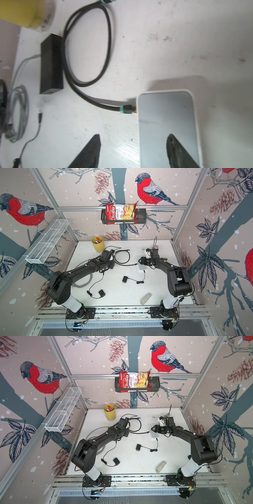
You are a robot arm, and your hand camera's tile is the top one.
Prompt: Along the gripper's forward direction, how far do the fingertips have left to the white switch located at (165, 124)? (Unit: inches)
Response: About 1.2 in.

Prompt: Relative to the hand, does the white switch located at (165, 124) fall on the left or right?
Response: Looks like right.

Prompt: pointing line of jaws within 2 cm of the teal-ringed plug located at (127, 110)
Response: No.

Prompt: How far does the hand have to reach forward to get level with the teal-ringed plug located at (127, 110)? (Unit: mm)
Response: Roughly 66 mm ahead of the tips.

